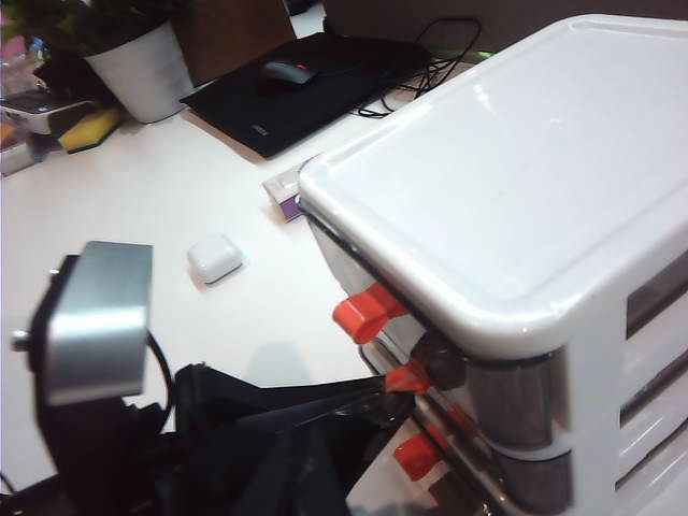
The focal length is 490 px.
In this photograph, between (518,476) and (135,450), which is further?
(135,450)

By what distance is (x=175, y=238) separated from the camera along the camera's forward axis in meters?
0.533

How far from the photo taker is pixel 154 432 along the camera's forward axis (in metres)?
0.198

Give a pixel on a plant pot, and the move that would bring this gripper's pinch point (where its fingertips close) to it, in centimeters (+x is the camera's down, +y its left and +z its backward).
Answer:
[134, 66], offset (-35.8, 35.4, -73.3)

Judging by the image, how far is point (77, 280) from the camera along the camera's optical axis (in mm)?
137

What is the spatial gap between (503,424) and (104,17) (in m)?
0.888

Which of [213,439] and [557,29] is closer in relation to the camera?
[213,439]

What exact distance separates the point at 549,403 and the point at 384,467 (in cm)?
15.7

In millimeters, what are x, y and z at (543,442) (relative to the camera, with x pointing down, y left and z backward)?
(52, -55, -139)

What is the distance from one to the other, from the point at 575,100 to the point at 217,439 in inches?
7.10

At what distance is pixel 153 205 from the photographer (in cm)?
61.6

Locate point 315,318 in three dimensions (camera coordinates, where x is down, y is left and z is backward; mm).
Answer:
(47, 26, -369)

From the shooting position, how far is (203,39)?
36.32 inches

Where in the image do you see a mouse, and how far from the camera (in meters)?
(285,72), 0.718 meters

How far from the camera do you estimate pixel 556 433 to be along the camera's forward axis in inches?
5.46

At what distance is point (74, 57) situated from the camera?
919 mm

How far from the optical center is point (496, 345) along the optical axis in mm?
116

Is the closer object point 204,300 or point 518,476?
point 518,476

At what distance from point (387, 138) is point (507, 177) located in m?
0.064
